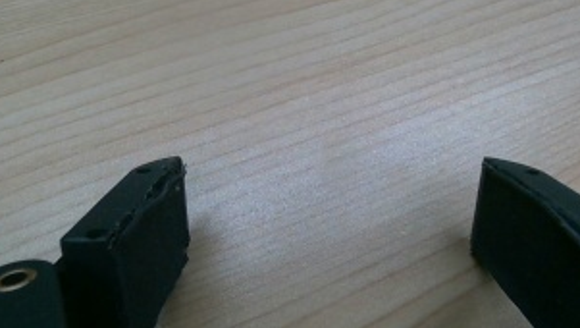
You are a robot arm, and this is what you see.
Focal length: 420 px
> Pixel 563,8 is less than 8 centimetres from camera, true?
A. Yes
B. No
B
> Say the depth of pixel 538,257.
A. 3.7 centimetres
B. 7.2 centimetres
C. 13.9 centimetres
B
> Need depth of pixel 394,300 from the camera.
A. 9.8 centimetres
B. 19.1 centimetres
A
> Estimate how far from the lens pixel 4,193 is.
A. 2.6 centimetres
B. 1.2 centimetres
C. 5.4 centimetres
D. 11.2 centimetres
D
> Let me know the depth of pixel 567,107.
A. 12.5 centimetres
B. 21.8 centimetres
A
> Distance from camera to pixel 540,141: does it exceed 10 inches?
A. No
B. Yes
A
